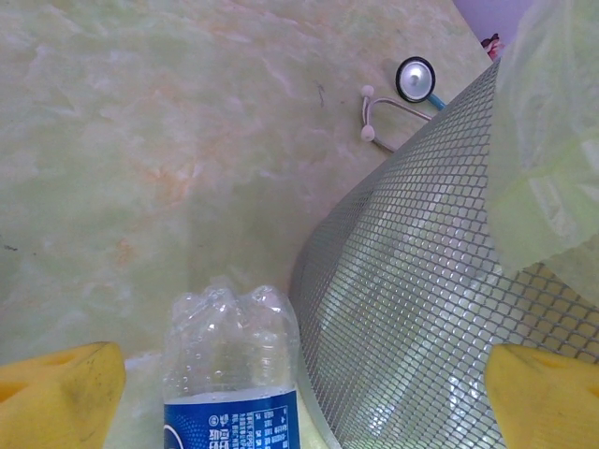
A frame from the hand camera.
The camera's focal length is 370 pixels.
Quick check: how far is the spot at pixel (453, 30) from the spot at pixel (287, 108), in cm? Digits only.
36.2
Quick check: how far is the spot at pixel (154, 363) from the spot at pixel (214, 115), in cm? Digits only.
16.7
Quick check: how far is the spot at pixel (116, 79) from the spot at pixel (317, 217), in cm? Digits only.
16.2
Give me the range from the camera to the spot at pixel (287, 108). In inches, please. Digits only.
11.7
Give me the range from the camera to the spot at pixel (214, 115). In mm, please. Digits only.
261
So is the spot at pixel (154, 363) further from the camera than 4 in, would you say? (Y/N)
Y.
